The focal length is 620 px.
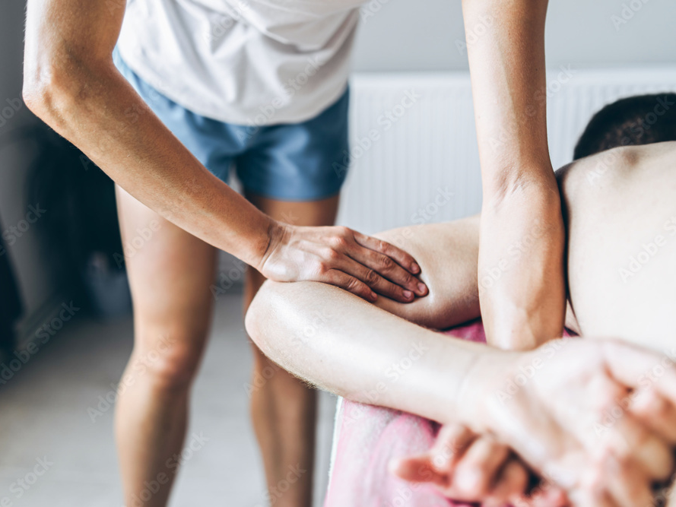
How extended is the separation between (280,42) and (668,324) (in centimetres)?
82

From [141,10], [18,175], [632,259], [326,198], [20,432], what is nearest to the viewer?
[632,259]

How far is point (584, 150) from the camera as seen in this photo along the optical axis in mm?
1202

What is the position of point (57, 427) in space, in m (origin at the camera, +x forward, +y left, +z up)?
(2.00, 0.91, -0.57)

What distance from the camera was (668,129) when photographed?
43.3 inches

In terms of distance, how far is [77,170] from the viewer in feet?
8.01

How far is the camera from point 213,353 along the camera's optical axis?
7.95ft

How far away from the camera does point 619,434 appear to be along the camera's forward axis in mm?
524

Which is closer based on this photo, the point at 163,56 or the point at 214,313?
the point at 163,56

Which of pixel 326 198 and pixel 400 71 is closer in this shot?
pixel 326 198

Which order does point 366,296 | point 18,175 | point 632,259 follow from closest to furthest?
point 632,259, point 366,296, point 18,175

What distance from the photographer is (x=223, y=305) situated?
9.06 ft

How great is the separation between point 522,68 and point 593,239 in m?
0.26

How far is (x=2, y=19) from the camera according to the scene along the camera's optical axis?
2.29 m

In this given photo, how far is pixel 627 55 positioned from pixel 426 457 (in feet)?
7.23

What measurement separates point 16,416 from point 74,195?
0.89 metres

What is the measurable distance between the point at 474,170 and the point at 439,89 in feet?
1.12

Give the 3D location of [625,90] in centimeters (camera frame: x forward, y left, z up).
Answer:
(226, -103, 59)

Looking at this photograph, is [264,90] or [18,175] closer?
[264,90]

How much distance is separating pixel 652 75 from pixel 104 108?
2.06 meters

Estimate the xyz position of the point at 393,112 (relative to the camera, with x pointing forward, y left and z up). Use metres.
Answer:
(2.40, -0.21, 0.54)

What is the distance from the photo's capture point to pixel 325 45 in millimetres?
1207

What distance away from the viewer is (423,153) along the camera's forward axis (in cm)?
244
